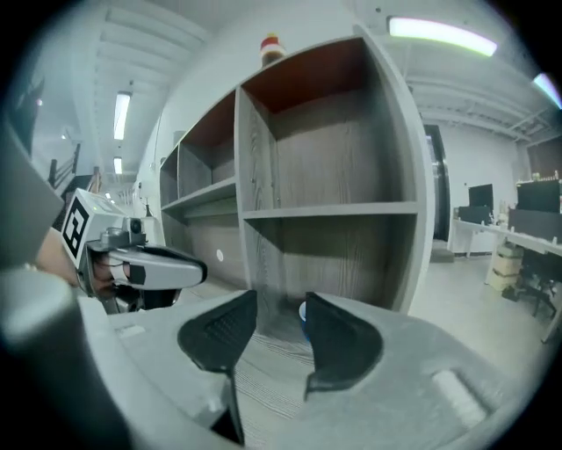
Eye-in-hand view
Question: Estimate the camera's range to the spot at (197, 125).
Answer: approximately 0.294 meters

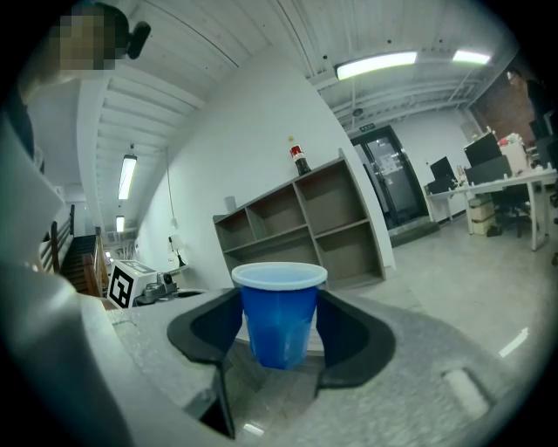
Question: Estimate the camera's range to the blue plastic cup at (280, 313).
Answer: approximately 0.071 meters

